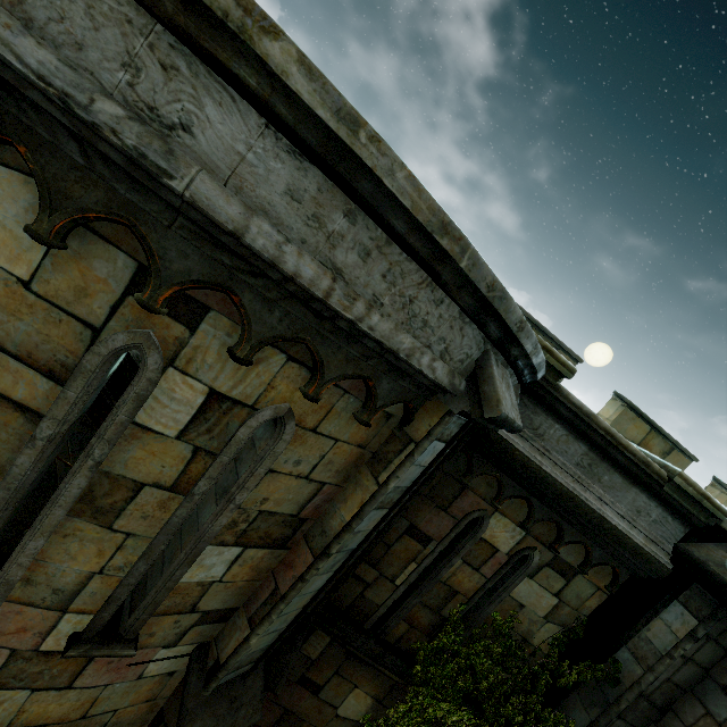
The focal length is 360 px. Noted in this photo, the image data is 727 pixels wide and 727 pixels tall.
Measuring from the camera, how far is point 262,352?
2422 mm

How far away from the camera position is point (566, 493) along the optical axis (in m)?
4.72

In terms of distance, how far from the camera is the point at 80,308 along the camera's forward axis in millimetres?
2070

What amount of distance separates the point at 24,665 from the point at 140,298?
319 centimetres

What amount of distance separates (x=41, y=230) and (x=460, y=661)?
6.78m

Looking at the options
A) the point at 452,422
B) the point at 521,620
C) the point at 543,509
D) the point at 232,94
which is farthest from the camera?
the point at 521,620

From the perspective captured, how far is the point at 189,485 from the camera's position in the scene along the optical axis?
2668 millimetres

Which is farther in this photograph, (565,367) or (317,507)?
(565,367)

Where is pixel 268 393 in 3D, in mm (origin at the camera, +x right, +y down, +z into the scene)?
(-670, 213, 2568)

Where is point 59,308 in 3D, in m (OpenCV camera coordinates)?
(-1.72, -0.31, 2.06)

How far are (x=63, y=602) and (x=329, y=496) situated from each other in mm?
2142

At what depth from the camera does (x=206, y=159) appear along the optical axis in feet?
5.70

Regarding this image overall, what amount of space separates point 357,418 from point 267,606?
2213mm

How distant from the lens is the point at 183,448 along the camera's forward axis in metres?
2.52

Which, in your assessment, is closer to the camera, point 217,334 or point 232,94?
point 232,94

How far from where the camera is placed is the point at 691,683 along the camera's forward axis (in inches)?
176

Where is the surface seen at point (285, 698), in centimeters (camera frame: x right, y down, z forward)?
(-117, 504, 547)

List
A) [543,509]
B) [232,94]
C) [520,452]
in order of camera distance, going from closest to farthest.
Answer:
[232,94] → [520,452] → [543,509]

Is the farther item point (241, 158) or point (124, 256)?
point (124, 256)

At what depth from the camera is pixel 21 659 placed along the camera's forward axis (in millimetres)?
2820

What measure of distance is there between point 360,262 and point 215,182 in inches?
33.3

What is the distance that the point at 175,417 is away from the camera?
7.93 feet

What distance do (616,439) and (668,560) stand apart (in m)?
2.07
